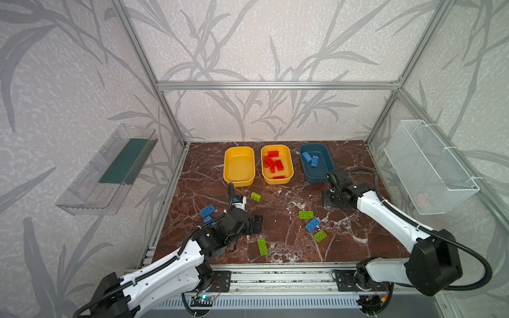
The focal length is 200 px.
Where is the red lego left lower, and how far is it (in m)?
(274, 153), 1.146 m
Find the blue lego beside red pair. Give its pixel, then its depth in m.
(308, 158), 1.125 m
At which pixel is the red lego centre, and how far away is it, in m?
(267, 160), 1.074 m
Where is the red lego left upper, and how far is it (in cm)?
(279, 163), 109.9 cm
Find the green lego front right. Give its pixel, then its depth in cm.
(320, 235), 85.0 cm
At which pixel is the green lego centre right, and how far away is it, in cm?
(303, 215), 91.1 cm
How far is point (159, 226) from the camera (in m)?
0.91
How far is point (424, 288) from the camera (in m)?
0.43
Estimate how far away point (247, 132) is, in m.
1.22
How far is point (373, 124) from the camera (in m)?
1.17
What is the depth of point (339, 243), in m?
0.85
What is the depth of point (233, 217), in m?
0.58
